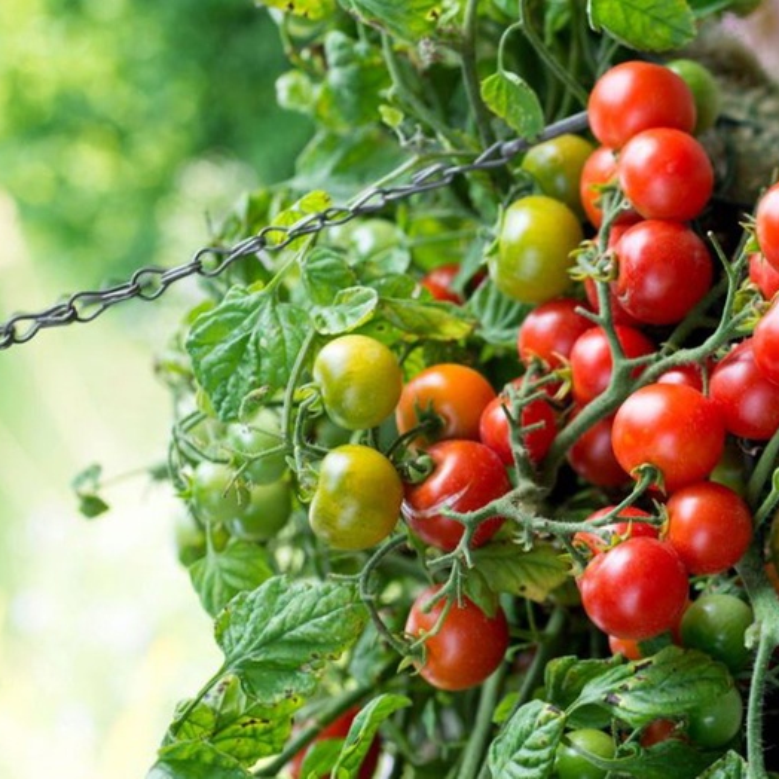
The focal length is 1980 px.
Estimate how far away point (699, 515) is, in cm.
48.6
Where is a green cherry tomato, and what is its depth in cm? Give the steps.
Location: (535, 249)
Edge pixels: (522, 301), (549, 198)
Span in pixels = sqrt((549 - 522)^2 + (301 - 198)^2) = 106 px
True span ≈ 2.9 cm
Depth = focal length * true span / span in pixels = 1980 * 2.9 / 106 = 54.2 cm
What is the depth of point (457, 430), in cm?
53.2
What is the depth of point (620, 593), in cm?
47.6
